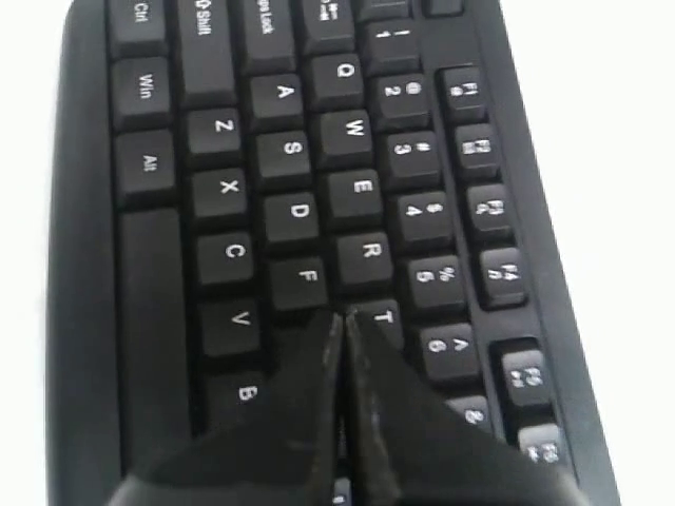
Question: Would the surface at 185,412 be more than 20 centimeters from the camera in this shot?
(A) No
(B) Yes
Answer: (A)

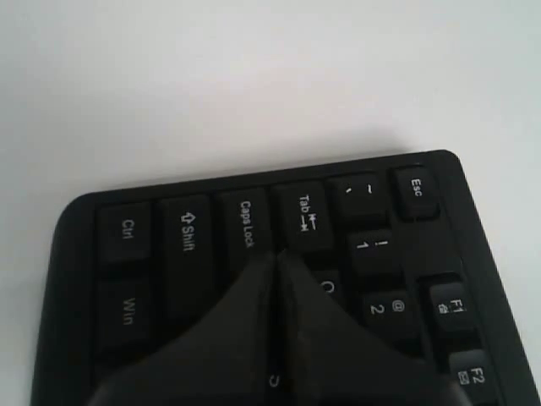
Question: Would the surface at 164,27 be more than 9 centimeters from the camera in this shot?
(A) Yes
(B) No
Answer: (A)

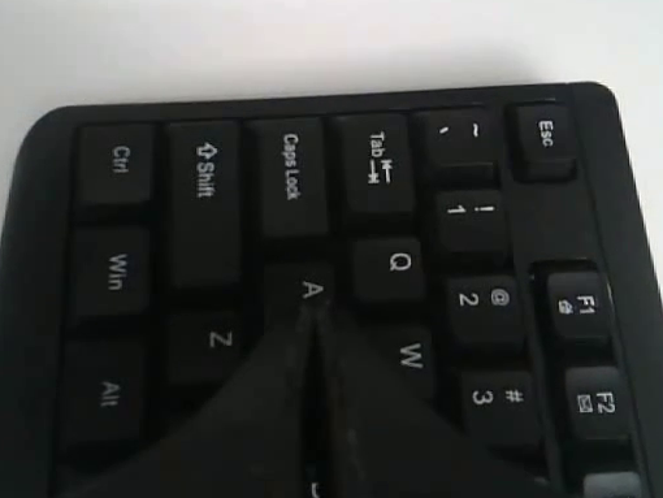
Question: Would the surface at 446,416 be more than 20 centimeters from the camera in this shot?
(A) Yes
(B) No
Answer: (B)

